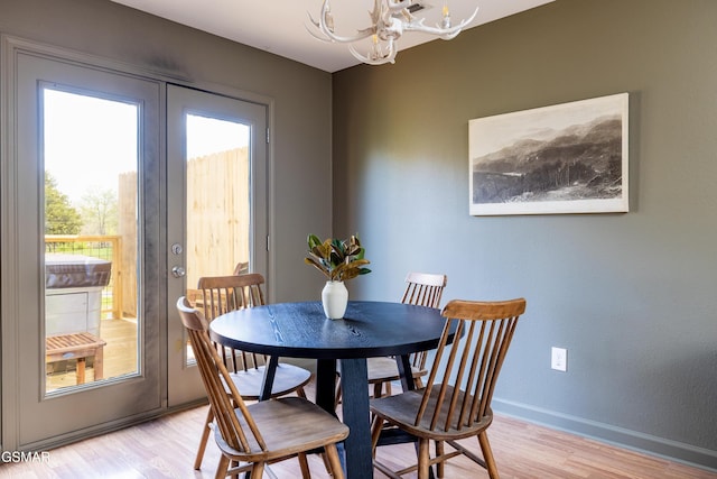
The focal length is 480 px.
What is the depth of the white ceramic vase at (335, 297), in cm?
204.5
